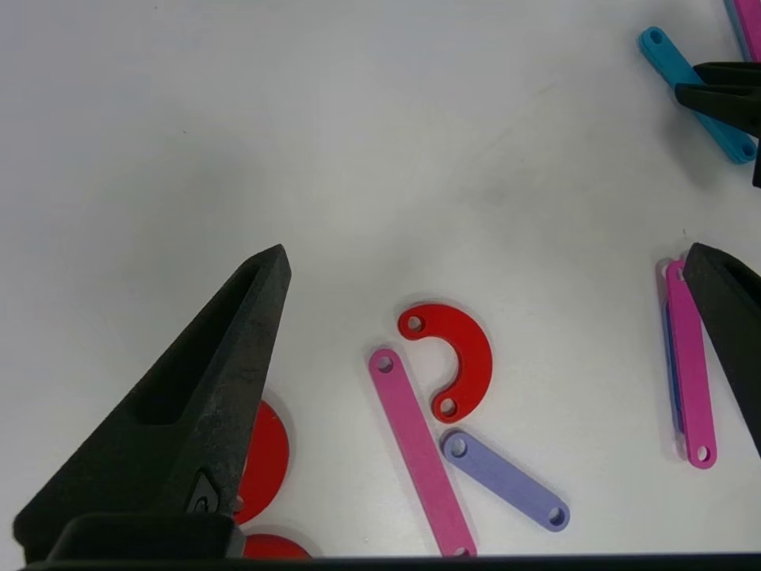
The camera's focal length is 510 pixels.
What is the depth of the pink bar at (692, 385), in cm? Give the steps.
Physical span: about 13.0 cm
Opposite edges: (677, 261), (703, 468)
Span in pixels = sqrt((703 - 677)^2 + (468 - 261)^2) = 209 px
Depth = focal length * physical span / span in pixels = 510 * 13.0 / 209 = 31.7 cm
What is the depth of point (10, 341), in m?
0.251
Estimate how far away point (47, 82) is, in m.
0.271
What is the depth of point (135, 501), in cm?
6.4
